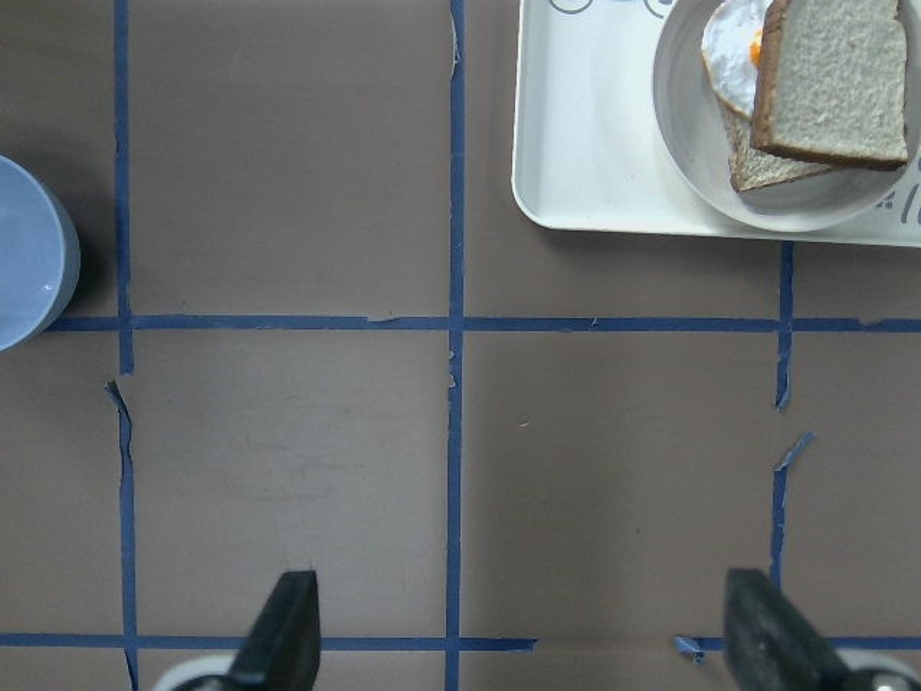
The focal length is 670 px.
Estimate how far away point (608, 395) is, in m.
0.488
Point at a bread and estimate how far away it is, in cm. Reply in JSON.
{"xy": [829, 97], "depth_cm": 43.2}
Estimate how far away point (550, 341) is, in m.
0.485
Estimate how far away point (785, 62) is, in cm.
42.5
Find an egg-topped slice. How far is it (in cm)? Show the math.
Position in the image: (730, 46)
Edge pixels: (702, 49), (758, 59)
Apparent size = √((758 − 702)² + (59 − 49)²) = 57 px
Real size ≈ 3.8 cm
Distance = focal length × real size / apparent size = 670 × 3.8 / 57 = 44.7 cm
